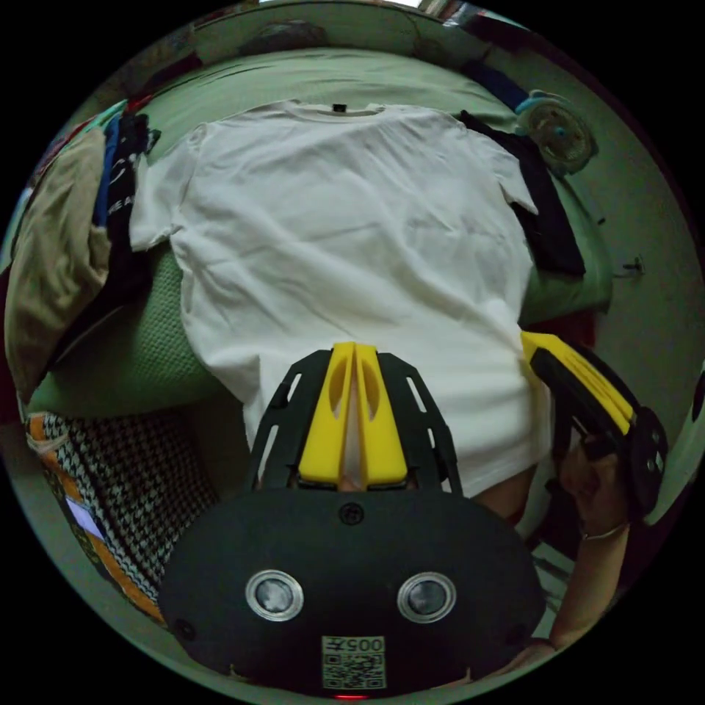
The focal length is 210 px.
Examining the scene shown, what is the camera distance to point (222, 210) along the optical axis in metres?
0.21

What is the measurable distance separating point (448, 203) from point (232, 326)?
1.265 feet

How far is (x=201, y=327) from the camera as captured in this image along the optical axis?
8.92 inches

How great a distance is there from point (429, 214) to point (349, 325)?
0.22 metres

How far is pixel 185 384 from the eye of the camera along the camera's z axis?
244 millimetres

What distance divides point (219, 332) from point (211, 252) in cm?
11.0

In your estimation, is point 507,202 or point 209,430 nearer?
point 507,202

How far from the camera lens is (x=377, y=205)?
0.826 ft

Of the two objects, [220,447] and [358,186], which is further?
[220,447]

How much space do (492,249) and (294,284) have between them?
330 millimetres

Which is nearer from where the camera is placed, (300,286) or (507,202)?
(300,286)

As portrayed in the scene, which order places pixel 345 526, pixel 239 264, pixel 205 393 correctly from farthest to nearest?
pixel 205 393, pixel 239 264, pixel 345 526

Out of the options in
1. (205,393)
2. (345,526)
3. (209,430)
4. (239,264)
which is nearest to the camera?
(345,526)

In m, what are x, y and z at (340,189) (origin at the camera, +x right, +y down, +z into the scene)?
(-0.023, -0.249, 0.242)

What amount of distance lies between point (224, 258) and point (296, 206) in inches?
4.72

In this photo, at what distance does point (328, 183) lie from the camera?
238mm

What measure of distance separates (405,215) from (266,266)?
210 millimetres

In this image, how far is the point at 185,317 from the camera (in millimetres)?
219

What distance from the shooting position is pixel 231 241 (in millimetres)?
219

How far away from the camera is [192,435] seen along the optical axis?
27.05 inches

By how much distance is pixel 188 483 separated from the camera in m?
0.57

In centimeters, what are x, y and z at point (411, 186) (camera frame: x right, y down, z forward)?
(9.1, -28.3, 26.2)

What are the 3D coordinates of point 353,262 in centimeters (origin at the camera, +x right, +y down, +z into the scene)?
(-0.3, -12.4, 24.9)
